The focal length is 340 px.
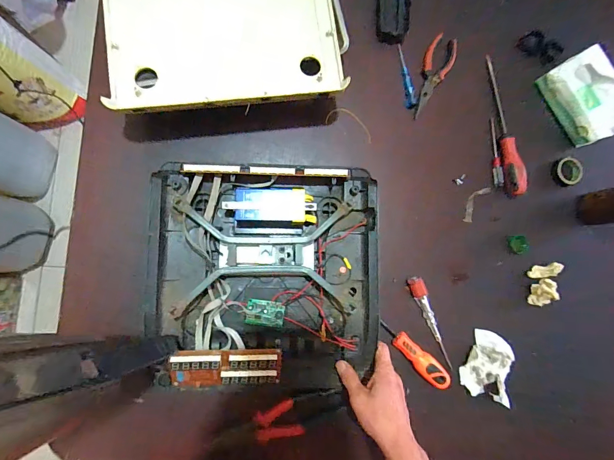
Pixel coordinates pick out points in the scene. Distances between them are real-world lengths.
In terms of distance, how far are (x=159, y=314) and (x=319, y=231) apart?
0.249 metres

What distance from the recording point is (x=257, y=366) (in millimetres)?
465

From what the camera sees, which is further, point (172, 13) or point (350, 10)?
point (350, 10)

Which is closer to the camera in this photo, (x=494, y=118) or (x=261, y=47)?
(x=261, y=47)

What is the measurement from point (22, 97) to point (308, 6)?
0.999 meters

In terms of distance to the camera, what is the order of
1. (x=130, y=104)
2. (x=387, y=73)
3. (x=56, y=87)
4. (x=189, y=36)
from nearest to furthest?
(x=130, y=104), (x=189, y=36), (x=387, y=73), (x=56, y=87)

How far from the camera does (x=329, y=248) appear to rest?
1.710 ft

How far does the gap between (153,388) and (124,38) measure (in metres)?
0.506

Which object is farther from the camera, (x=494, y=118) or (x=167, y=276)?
(x=494, y=118)

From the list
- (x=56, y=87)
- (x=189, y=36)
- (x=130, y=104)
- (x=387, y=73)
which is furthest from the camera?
(x=56, y=87)

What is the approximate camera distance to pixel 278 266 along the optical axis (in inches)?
19.19

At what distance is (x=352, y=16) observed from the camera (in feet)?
1.953

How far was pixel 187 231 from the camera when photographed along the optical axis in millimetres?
497

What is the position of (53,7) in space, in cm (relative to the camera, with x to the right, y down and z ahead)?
(-92.7, -81.4, 125.3)

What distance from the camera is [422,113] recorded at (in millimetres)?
591

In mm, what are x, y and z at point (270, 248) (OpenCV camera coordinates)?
(-51, 26, 484)

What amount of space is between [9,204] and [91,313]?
79.0cm

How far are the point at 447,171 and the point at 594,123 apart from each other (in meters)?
0.256

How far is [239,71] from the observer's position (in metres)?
0.528

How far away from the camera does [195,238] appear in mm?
501

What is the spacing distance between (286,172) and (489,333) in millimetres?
422

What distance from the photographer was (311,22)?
53.9 centimetres

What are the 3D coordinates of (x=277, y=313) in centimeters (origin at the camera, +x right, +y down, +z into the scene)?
(-4.3, 12.2, 50.2)
